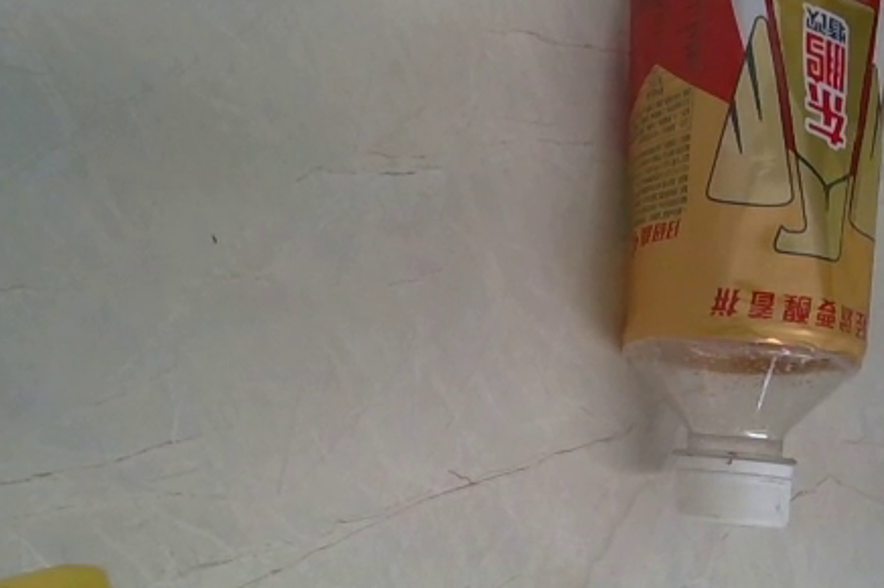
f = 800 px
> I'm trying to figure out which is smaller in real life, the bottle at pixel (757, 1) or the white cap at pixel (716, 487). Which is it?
the white cap
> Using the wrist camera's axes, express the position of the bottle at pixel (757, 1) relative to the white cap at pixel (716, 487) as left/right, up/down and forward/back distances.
right: 0.012 m / up: 0.126 m / forward: 0.004 m
